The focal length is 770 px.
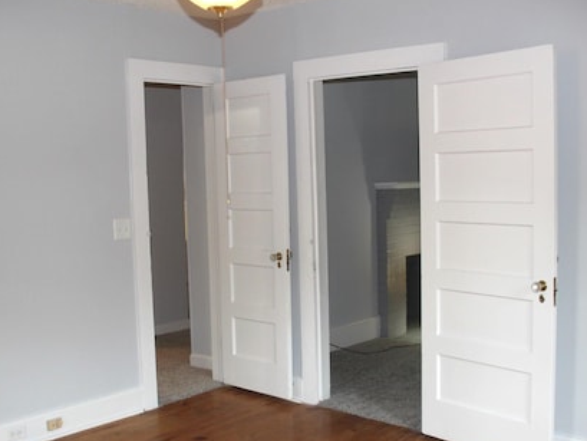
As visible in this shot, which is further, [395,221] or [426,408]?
[395,221]

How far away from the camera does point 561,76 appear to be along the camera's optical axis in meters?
3.69

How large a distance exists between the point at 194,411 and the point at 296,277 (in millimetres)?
1039

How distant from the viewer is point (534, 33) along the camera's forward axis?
3.77m

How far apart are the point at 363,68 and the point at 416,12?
420 mm

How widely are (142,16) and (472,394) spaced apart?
288cm

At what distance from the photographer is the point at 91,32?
4389mm

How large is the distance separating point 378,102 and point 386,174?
0.60 m

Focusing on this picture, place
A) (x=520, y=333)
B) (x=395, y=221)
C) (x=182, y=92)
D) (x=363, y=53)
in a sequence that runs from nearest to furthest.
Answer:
(x=520, y=333) → (x=363, y=53) → (x=182, y=92) → (x=395, y=221)

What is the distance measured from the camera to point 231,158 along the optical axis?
5.02 metres

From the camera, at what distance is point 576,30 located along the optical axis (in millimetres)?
3635

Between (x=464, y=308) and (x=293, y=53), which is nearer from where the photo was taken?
(x=464, y=308)

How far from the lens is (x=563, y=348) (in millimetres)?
3741

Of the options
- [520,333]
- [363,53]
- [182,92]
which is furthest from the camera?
[182,92]

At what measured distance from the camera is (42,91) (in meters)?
4.17

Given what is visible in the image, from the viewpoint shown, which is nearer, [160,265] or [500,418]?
[500,418]

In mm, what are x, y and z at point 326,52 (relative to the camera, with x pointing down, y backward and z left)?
(-990, -4601, -193)

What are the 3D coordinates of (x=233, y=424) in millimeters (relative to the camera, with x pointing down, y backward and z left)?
(1188, -4433, 352)

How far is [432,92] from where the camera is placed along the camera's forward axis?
157 inches

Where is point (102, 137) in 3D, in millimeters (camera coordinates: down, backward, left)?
(-482, -4455, 1107)

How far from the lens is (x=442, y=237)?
402 cm

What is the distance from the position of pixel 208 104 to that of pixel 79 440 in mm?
2293

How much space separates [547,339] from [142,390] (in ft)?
7.93
